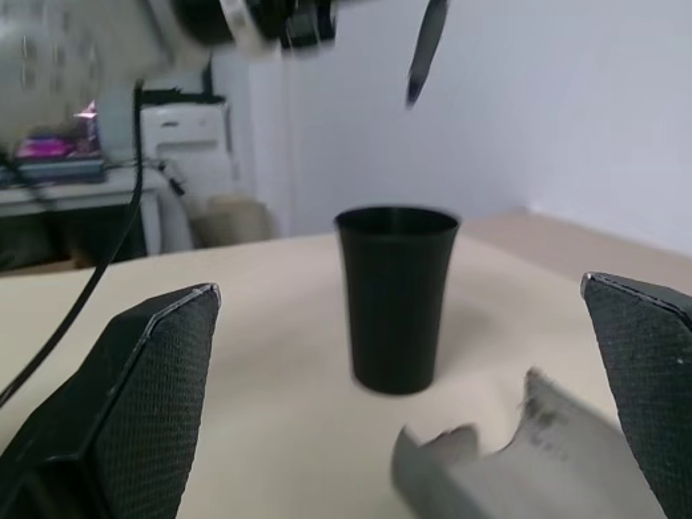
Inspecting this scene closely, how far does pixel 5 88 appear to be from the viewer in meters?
0.22

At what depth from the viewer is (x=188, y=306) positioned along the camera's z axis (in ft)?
0.28

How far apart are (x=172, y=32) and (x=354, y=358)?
22.2 cm

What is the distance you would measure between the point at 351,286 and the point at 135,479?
0.27m

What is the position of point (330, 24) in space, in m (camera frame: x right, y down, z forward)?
(-0.007, -0.113, 0.253)

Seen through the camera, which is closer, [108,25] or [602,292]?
[602,292]

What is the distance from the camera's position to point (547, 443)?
0.923ft

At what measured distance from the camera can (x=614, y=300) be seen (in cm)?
9.0

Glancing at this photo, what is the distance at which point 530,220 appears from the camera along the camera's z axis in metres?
0.77

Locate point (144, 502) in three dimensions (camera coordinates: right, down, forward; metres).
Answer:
(-0.026, 0.031, 0.067)

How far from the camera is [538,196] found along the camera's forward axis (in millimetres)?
781

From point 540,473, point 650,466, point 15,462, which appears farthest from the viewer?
point 540,473

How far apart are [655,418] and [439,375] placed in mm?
301

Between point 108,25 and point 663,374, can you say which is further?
point 108,25

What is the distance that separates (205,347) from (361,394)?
0.27 metres

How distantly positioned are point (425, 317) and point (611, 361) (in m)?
0.25

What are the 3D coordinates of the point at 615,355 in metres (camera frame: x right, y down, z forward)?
(0.046, 0.017, 0.089)

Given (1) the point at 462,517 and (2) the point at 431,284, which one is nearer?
(1) the point at 462,517

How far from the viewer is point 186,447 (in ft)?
0.27

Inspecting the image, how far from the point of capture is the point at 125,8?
23.3cm

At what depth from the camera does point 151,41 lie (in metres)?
0.24

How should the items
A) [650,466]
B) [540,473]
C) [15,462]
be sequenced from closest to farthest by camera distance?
[15,462] < [650,466] < [540,473]
